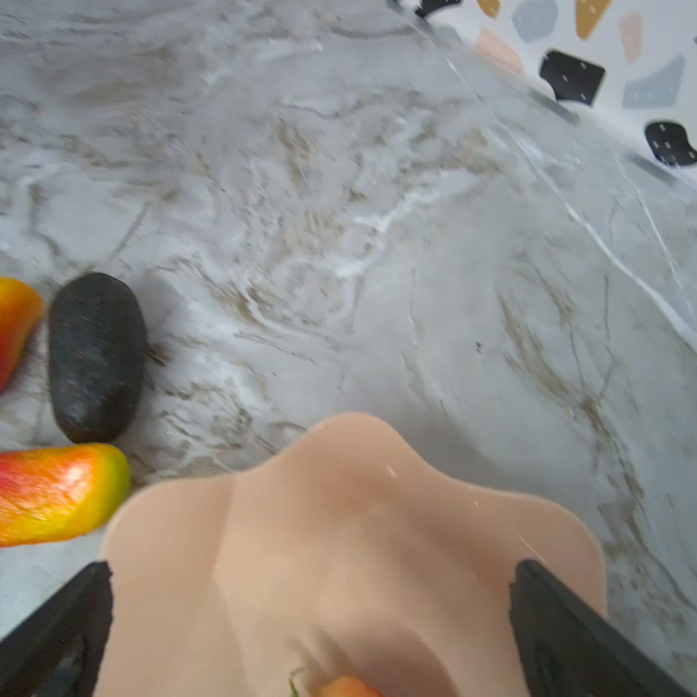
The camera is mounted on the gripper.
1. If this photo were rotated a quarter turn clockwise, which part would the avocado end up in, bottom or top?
top
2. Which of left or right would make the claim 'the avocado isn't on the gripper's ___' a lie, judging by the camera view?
left
